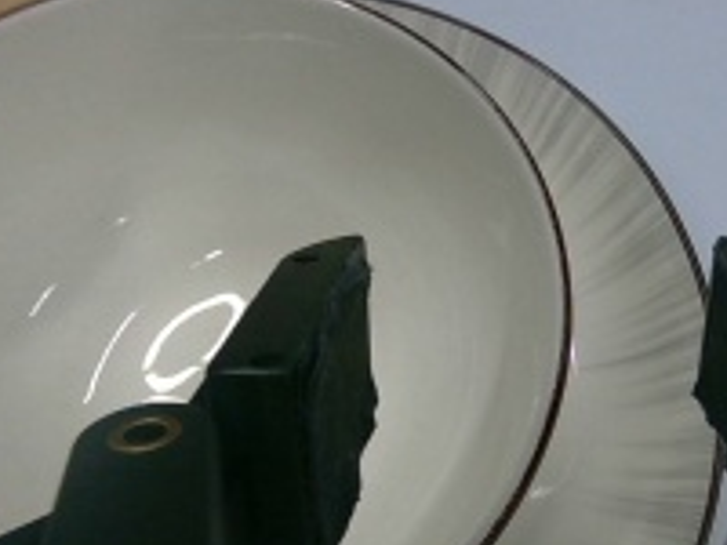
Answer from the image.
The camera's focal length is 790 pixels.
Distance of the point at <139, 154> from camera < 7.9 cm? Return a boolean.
False
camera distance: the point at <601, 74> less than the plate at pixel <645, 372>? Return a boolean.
False
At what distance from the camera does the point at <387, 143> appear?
14.9 cm.
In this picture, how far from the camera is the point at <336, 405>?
9.1 cm.
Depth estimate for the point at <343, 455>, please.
9.2 cm.
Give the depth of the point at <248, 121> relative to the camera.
15.8 cm.
